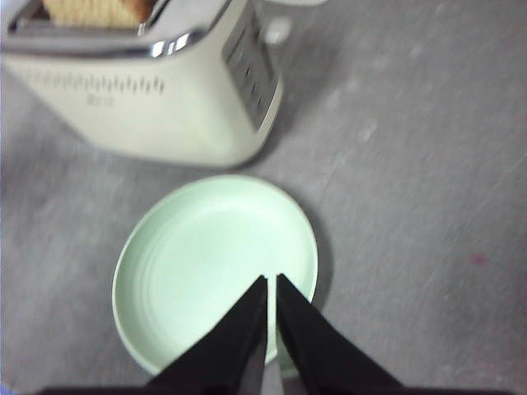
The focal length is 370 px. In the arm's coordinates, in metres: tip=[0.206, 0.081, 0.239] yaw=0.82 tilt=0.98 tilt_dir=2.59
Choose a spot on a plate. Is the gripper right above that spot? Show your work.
Plate: at (224, 230)
Where the gripper would land: (344, 377)
Gap right in the image: about -0.110 m
Gap up in the image: about 0.141 m
Image right, in the arm's axes = (cos(yaw), sin(yaw)) = (cos(0.82), sin(0.82)) = (0.682, 0.731)
Image up, in the arm's axes = (-sin(yaw), cos(yaw)) = (-0.731, 0.682)
Move = gap right * image right + gap up * image up = -0.110 * (0.682, 0.731) + 0.141 * (-0.731, 0.682) = (-0.178, 0.016) m
Goal = tip + move = (0.206, 0.081) + (-0.178, 0.016) = (0.028, 0.097) m
Length of the move = sqrt((-0.178)^2 + 0.016^2) = 0.179 m
Lined up (within 0.02 m)? 0.179 >= 0.02, so no
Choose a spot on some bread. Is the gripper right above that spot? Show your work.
Bread: at (107, 16)
Where the gripper would land: (344, 377)
Gap right in the image: about -0.158 m
Gap up in the image: about 0.268 m
Image right, in the arm's axes = (cos(yaw), sin(yaw)) = (cos(0.82), sin(0.82)) = (0.682, 0.731)
Image up, in the arm's axes = (-sin(yaw), cos(yaw)) = (-0.731, 0.682)
Move = gap right * image right + gap up * image up = -0.158 * (0.682, 0.731) + 0.268 * (-0.731, 0.682) = (-0.304, 0.067) m
Goal = tip + move = (0.206, 0.081) + (-0.304, 0.067) = (-0.098, 0.148) m
Length of the move = sqrt((-0.304)^2 + 0.067^2) = 0.311 m
Lined up (within 0.02 m)? 0.311 >= 0.02, so no
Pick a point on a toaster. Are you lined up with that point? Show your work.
Toaster: at (182, 88)
Where the gripper would land: (344, 377)
Gap right in the image: about -0.096 m
Gap up in the image: about 0.199 m
Image right, in the arm's axes = (cos(yaw), sin(yaw)) = (cos(0.82), sin(0.82)) = (0.682, 0.731)
Image up, in the arm's axes = (-sin(yaw), cos(yaw)) = (-0.731, 0.682)
Move = gap right * image right + gap up * image up = -0.096 * (0.682, 0.731) + 0.199 * (-0.731, 0.682) = (-0.211, 0.066) m
Goal = tip + move = (0.206, 0.081) + (-0.211, 0.066) = (-0.005, 0.147) m
Length of the move = sqrt((-0.211)^2 + 0.066^2) = 0.221 m
Lined up (within 0.02 m)? 0.221 >= 0.02, so no
